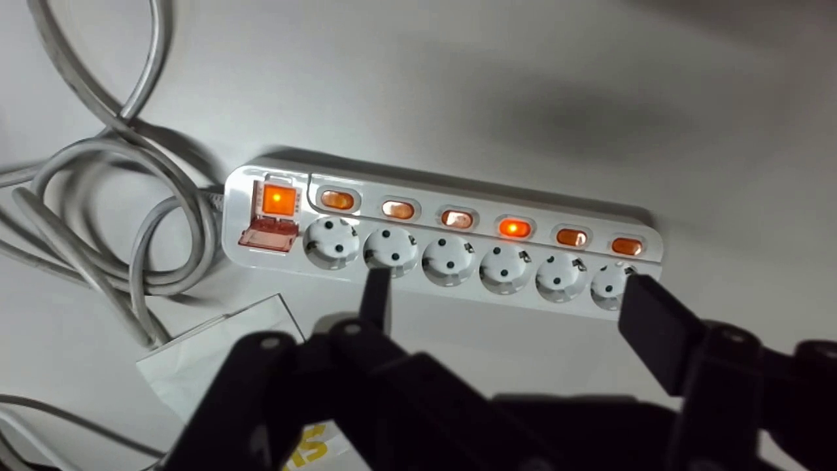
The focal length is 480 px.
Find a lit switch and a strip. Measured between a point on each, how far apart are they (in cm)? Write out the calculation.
Lit switch: pixel (514, 228), depth ≈ 34.1 cm
Strip: pixel (425, 228), depth ≈ 33.6 cm
Gap in the image plane ≈ 6.3 cm
Depth gap = 34.1 − 33.6 = 0.5 cm
Total distance = √(gap in the image plane² + depth gap²) = √(6.3² + 0.5²) = 6.3 cm
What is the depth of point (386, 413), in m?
0.10
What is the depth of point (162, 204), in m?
0.35
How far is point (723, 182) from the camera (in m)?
0.37
